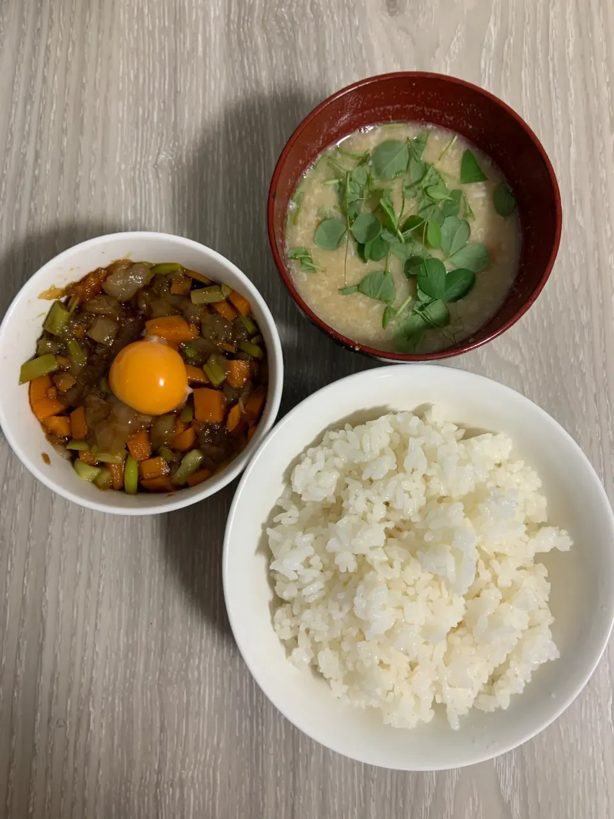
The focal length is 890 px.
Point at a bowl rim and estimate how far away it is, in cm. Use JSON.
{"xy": [365, 347], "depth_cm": 34.6}
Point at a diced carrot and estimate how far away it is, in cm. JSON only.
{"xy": [170, 328], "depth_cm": 35.6}
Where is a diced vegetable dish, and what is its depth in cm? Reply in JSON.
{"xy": [148, 377], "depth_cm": 34.5}
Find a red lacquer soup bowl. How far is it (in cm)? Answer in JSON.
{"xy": [462, 120], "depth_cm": 38.0}
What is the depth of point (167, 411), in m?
0.362
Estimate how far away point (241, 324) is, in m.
0.360
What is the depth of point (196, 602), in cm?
38.0
